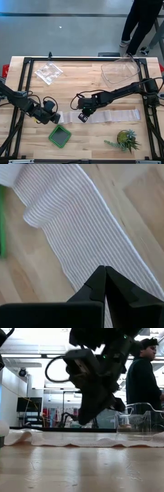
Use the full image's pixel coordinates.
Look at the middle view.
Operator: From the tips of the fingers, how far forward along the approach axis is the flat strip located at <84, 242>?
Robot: About 47 mm.
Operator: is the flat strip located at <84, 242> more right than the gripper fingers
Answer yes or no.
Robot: No
